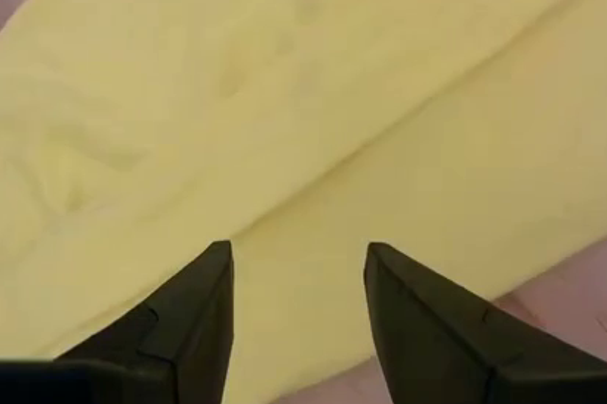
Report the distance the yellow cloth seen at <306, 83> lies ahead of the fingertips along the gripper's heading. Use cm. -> Close to 10.4cm.
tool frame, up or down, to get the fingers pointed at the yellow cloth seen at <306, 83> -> The gripper should go up.
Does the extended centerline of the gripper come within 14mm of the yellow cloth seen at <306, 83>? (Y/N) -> N
